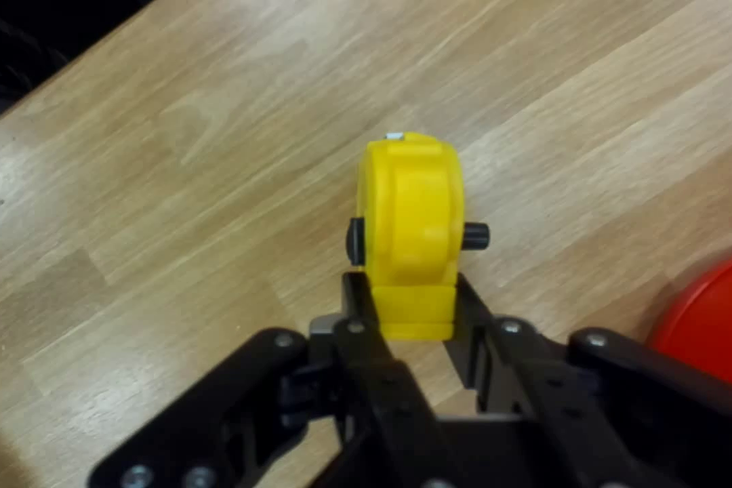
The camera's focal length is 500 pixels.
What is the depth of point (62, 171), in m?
0.212
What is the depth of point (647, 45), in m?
0.191
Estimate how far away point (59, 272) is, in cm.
21.5
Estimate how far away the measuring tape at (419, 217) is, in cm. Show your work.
True size ≈ 6.3 cm
Edges: (400, 340), (435, 138)
Size in the image = √((435 - 400)² + (340 - 138)²) = 205 px
Depth = focal length × true size / size in the image = 500 × 6.3 / 205 = 15.4 cm
